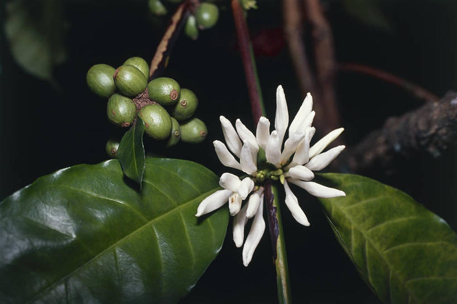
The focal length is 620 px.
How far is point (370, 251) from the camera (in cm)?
22.8
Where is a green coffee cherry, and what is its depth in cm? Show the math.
Pixel: (156, 121)
Endpoints: (147, 105), (166, 138)
Size in pixels = sqrt((166 - 147)^2 + (138 - 105)^2) = 38 px
True size ≈ 1.3 cm
Depth = focal length * true size / size in pixels = 620 * 1.3 / 38 = 21.2 cm
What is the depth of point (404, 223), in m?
0.23
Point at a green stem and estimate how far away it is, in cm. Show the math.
Pixel: (278, 244)
Endpoints: (268, 182), (286, 303)
Size in pixels = sqrt((286 - 268)^2 + (303 - 182)^2) = 122 px
True size ≈ 4.2 cm
Depth = focal length * true size / size in pixels = 620 * 4.2 / 122 = 21.3 cm
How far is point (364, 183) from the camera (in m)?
0.24
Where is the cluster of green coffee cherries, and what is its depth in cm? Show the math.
Pixel: (147, 101)
Endpoints: (89, 69), (205, 134)
Size in pixels = sqrt((205 - 89)^2 + (134 - 69)^2) = 133 px
True size ≈ 4.8 cm
Depth = focal length * true size / size in pixels = 620 * 4.8 / 133 = 22.4 cm
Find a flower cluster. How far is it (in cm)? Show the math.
Pixel: (279, 159)
Endpoints: (234, 241), (314, 112)
Size in pixels = sqrt((314 - 234)^2 + (241 - 112)^2) = 152 px
True size ≈ 5.4 cm
Depth = focal length * true size / size in pixels = 620 * 5.4 / 152 = 22.0 cm
